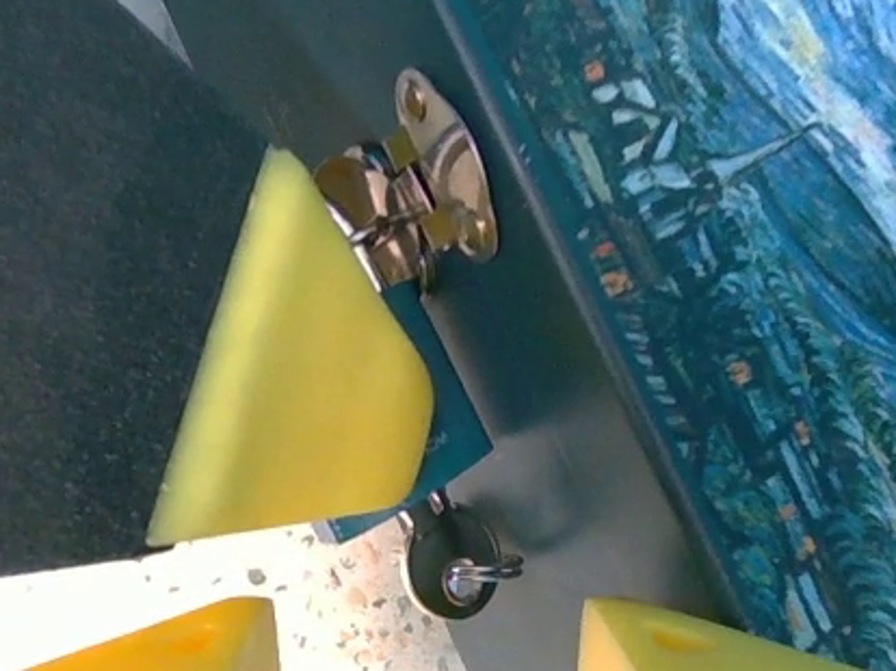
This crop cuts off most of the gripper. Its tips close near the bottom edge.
Prompt: How far is the small silver latch in front of your fingers, counting only the direction they point in mm? Roughly is fine.
Response: 30

Prompt: Tell me the sideways offset of the small silver latch relative to the end effector. [mm] Roughly is fine. Use signs: + is right.
Response: -3

